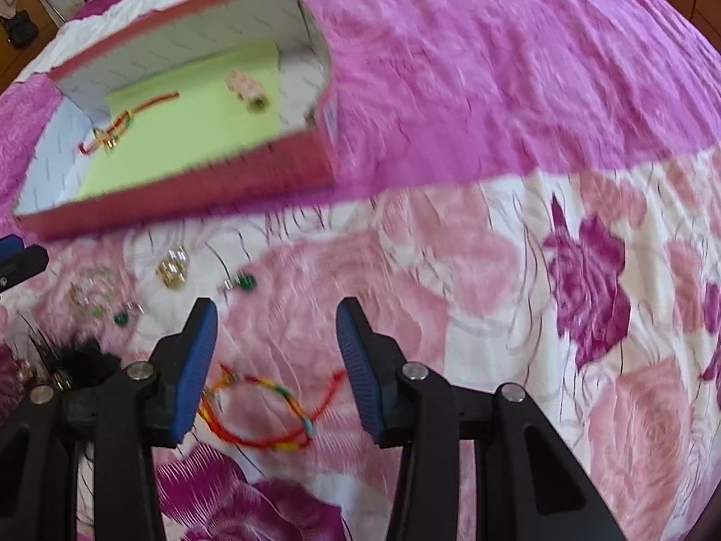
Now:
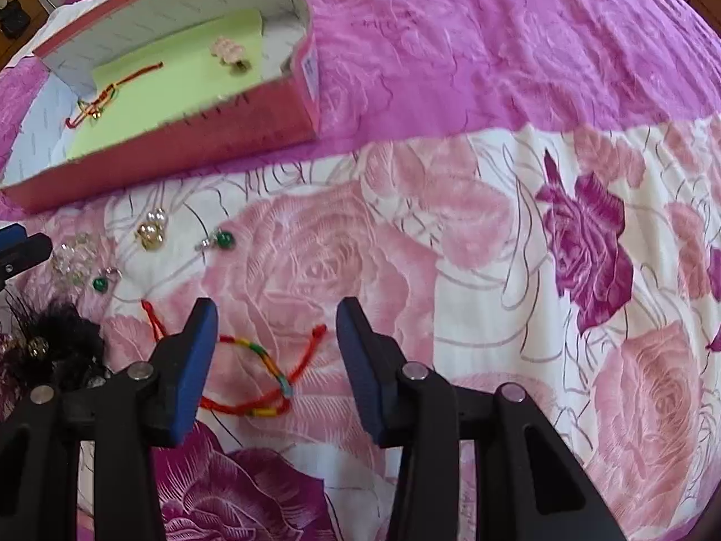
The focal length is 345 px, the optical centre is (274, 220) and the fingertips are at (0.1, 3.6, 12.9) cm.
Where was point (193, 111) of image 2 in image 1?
[218, 159]
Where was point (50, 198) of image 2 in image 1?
[67, 227]
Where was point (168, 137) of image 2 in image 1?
[192, 181]
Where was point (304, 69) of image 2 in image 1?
[325, 117]
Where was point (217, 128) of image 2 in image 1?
[240, 173]
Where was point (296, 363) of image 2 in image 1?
[318, 404]
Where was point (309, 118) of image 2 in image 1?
[329, 164]
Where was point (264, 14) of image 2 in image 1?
[280, 47]
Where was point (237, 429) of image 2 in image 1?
[260, 461]
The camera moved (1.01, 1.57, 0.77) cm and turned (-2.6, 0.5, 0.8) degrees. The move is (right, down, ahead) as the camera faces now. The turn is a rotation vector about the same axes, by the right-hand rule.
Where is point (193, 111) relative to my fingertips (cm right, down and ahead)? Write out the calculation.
Same point in image 1: (218, 159)
Lens distortion: too large to triangulate
Depth ≈ 16.7 cm
Right of the camera ≈ -4.1 cm
Down from the camera ≈ -5.6 cm
Offset = (right, down, depth) - fingertips = (-4.1, -5.6, 16.7) - (0.1, 3.6, 12.9) = (-4.2, -9.2, 3.8) cm
Between the fingers? no
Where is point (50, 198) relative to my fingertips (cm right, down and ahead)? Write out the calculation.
Same point in image 1: (67, 227)
Lens distortion: too large to triangulate
Depth ≈ 23.5 cm
Right of the camera ≈ -18.0 cm
Down from the camera ≈ -1.8 cm
Offset = (right, down, depth) - fingertips = (-18.0, -1.8, 23.5) - (0.1, 3.6, 12.9) = (-18.1, -5.4, 10.6) cm
Between the fingers? no
